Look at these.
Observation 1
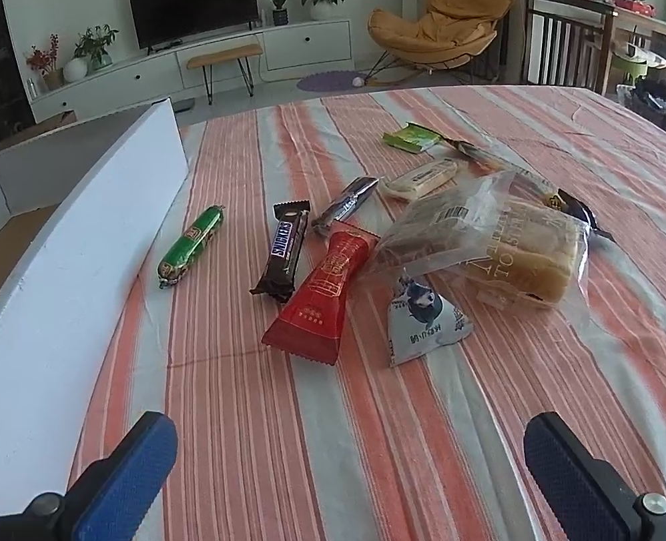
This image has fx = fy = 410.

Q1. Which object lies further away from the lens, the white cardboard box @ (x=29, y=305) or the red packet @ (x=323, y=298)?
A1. red packet

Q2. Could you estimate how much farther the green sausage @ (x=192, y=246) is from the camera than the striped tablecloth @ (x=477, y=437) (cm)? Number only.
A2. 12.6

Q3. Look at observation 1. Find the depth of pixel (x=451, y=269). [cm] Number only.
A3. 24.9

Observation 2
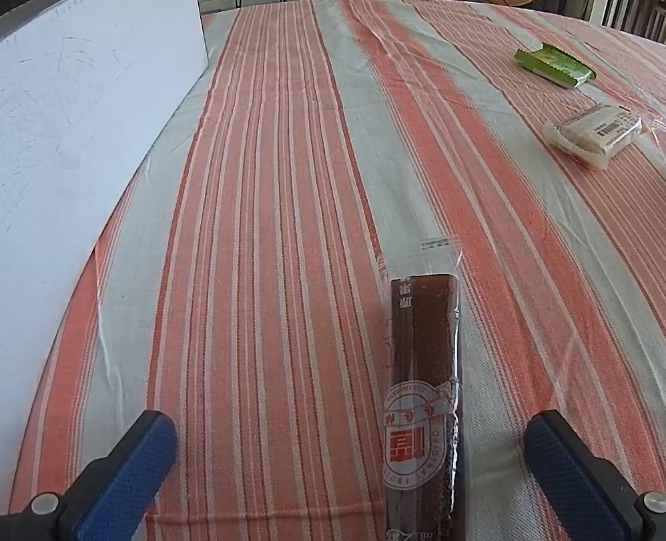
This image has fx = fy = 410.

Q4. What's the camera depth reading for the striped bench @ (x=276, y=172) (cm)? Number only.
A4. 18.5

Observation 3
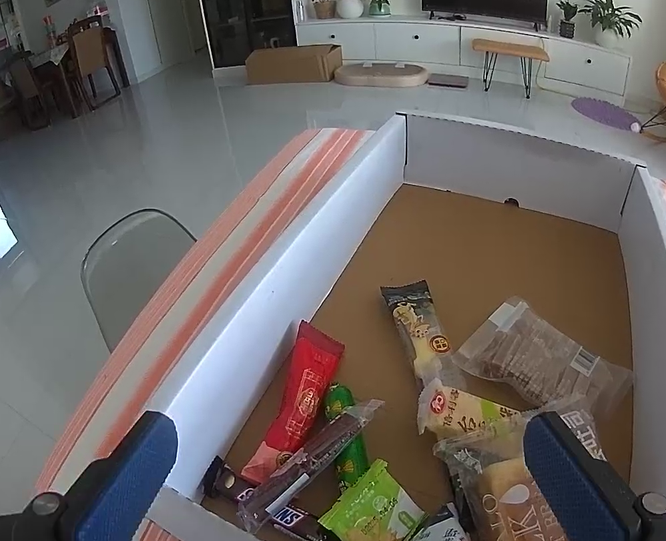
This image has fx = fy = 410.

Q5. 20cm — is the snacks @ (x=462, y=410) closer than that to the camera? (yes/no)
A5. No

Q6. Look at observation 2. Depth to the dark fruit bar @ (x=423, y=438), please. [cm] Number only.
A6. 9.3

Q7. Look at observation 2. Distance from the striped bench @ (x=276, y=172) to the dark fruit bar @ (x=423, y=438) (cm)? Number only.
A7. 13.5

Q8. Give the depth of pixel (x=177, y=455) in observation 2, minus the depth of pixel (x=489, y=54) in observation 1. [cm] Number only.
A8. -216.1

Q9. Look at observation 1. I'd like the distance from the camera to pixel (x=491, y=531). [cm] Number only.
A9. 15.8

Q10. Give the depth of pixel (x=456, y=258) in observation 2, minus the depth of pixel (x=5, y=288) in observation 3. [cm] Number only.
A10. -131.0

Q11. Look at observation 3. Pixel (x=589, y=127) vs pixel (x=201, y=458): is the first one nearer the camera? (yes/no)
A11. No

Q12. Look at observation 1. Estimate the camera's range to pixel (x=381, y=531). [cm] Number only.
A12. 16.6

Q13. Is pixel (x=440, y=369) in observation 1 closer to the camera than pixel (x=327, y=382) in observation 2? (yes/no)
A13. No

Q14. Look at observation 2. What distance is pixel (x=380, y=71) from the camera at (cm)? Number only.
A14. 25.7

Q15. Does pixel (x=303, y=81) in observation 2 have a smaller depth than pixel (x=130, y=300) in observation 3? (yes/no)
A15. Yes

